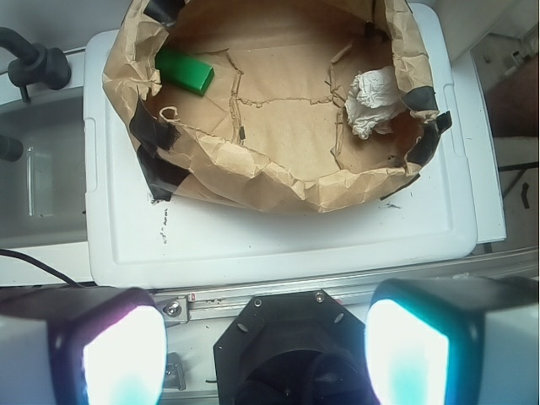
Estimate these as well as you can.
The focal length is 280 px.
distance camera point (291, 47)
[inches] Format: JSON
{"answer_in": 12.8}

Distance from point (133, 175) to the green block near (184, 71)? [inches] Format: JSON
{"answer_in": 5.3}

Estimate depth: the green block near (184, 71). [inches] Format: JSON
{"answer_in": 12.4}

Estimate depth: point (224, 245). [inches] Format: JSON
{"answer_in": 12.6}

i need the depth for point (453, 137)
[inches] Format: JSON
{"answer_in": 12.8}

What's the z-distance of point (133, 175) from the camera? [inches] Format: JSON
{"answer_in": 12.8}

